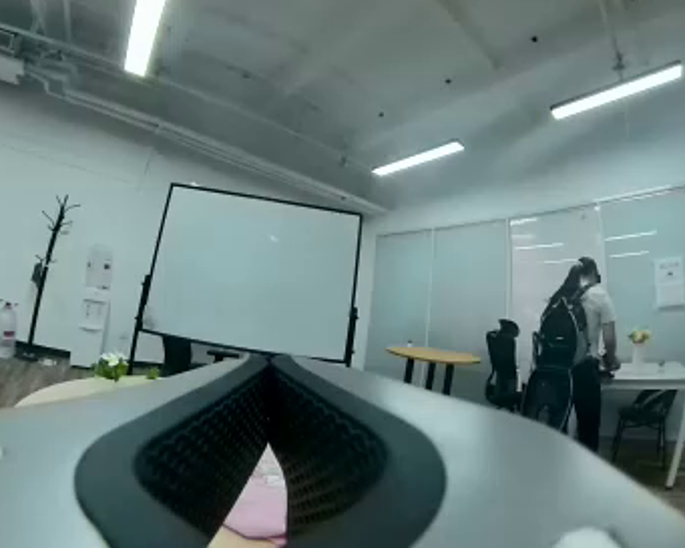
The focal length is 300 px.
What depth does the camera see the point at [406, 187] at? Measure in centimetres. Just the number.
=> 488
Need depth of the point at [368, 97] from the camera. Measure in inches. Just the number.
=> 137
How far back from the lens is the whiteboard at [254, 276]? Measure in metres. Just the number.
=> 1.67
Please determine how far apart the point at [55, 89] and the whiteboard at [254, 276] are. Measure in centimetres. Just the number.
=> 304
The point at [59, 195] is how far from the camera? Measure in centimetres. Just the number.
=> 228
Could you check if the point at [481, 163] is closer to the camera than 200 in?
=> Yes.
